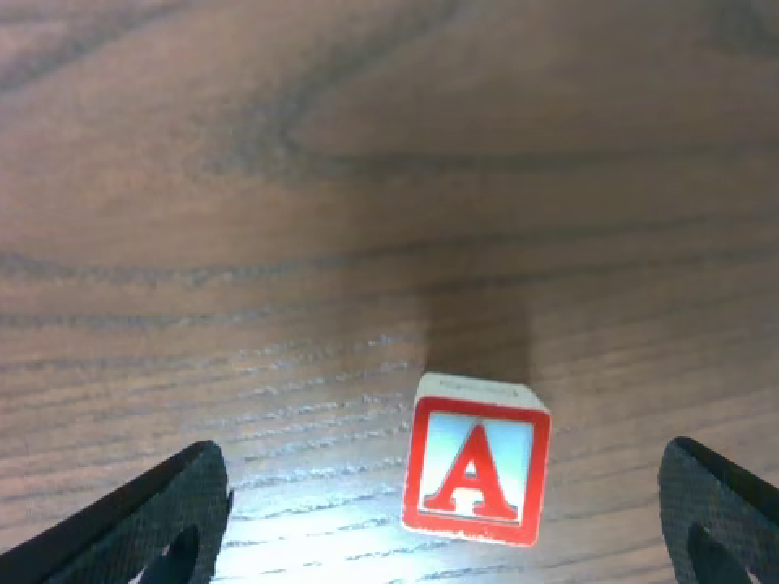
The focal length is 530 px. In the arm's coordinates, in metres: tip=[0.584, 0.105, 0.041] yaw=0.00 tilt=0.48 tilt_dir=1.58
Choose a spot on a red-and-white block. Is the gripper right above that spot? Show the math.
Red-and-white block: pixel (481, 432)
Where the gripper would land: (434, 463)
Gap right in the image ≈ 0.009 m
Gap up in the image ≈ 0.006 m
Image right, in the arm's axes = (cos(yaw), sin(yaw)) = (cos(0.00), sin(0.00)) = (1.000, 0.000)
Image up, in the arm's axes = (-sin(yaw), cos(yaw)) = (0.000, 1.000)
Move = gap right * image right + gap up * image up = 0.009 * (1.000, 0.000) + 0.006 * (0.000, 1.000) = (0.009, 0.006) m
Target = tip + move = (0.584, 0.105) + (0.009, 0.006) = (0.593, 0.111) m
Length of the move = sqrt(0.009^2 + 0.006^2) = 0.011 m
Lined up (within 0.02 m)? 0.011 < 0.02, so yes
